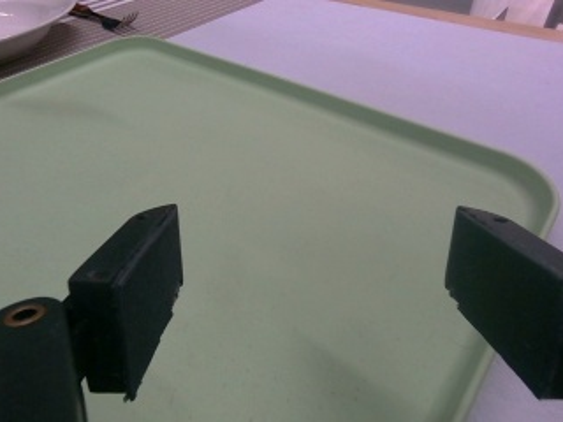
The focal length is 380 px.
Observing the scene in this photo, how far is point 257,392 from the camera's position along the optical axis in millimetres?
138

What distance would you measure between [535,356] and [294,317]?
9.8 cm

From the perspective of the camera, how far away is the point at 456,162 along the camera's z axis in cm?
22.2

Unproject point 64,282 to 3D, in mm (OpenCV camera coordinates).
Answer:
(-99, 33, 173)

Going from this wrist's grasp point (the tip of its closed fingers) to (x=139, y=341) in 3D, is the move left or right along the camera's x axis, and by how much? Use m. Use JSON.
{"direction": "left", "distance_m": 0.035}

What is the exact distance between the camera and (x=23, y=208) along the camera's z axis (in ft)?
0.689

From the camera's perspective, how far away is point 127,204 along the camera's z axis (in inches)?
8.25

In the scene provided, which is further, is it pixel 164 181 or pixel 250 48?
pixel 250 48

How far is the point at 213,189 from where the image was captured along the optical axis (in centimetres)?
21.6

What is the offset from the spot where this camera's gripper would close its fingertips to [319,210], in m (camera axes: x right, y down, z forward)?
(0.012, -0.007, 0.090)

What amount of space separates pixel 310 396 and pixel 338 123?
17.5 centimetres

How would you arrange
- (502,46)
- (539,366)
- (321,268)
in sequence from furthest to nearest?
(502,46) > (321,268) > (539,366)

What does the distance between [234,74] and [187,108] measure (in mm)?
53

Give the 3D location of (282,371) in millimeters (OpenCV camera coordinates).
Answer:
(0, 60, 143)

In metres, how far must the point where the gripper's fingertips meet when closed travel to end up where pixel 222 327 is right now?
0.068

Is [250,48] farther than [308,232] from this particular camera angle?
Yes

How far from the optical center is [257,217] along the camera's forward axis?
20.0cm

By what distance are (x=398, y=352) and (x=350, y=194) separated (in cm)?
8.9

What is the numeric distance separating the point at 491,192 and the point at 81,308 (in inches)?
8.08

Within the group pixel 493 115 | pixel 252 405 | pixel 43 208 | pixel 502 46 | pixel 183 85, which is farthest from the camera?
pixel 502 46

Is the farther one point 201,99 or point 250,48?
point 250,48

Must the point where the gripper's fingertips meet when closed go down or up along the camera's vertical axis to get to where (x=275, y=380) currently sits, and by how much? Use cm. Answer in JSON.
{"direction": "down", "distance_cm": 5.6}

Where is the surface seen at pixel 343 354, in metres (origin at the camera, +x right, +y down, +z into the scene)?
(0.024, 0.055, 0.148)

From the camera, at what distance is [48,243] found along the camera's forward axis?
191 mm

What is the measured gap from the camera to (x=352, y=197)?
0.208 m

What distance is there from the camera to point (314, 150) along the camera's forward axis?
0.237 m

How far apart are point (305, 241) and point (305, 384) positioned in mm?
68
